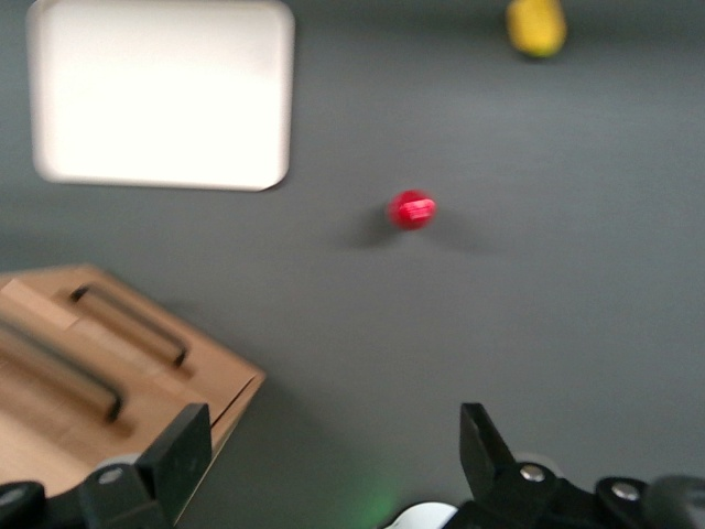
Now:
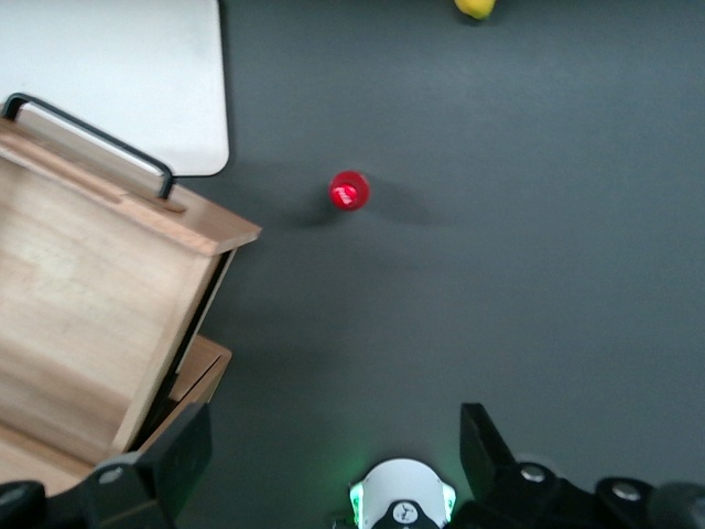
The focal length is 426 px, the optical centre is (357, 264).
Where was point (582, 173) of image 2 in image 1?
[634, 210]
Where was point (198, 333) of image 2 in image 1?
[239, 353]
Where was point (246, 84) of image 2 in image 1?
[310, 103]
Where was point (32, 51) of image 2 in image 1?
[103, 58]
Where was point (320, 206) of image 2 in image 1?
[375, 226]
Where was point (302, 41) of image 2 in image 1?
[369, 66]
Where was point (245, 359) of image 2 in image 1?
[280, 383]
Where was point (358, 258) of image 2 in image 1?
[408, 282]
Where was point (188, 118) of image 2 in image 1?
[249, 132]
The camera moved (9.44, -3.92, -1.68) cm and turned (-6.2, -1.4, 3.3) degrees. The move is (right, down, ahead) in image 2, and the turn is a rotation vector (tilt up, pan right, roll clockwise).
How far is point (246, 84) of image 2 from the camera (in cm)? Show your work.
In image 1: (310, 103)
Lens distortion: small
Without the rotation = (310, 103) rotated by (6.2, 1.4, -3.3) degrees = (308, 51)
Shift in x = 308 - 246 = 62 px
Pixels from centre = 308 - 357 = -49 px
Depth = (focal length × move right - pixels from centre × move ahead) / shift = (426 × 9.44 - (-49) × (-1.68)) / 62 = (4021.44 - 82.32) / 62 = 3939.12 / 62 = 63.5 cm
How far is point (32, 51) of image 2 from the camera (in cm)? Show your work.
In image 1: (103, 58)
Lens distortion: small
Without the rotation = (103, 58) rotated by (6.2, 1.4, -3.3) degrees = (89, 17)
Shift in x = 89 - 32 = 57 px
Pixels from centre = 89 - 357 = -268 px
Depth = (focal length × move right - pixels from centre × move ahead) / shift = (426 × 9.44 - (-268) × (-1.68)) / 57 = (4021.44 - 450.24) / 57 = 3571.2 / 57 = 62.7 cm
